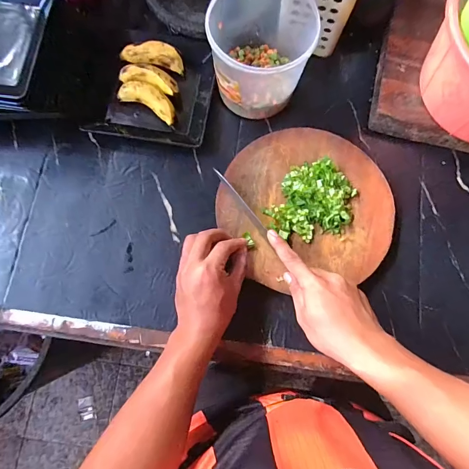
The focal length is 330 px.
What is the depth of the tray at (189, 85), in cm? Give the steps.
Endpoints: (81, 126), (201, 144)
Physical size ≈ 19.9 cm
Apparent size = √((201 - 81)² + (144 - 126)²) = 121 px
Distance = focal length · physical size / apparent size = 330 · 19.9 / 121 = 54.3 cm
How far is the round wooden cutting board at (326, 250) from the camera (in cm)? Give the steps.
Endpoints: (214, 210), (395, 210)
Physical size ≈ 26.9 cm
Apparent size = 395 - 214 = 181 px
Distance = focal length · physical size / apparent size = 330 · 26.9 / 181 = 49.0 cm
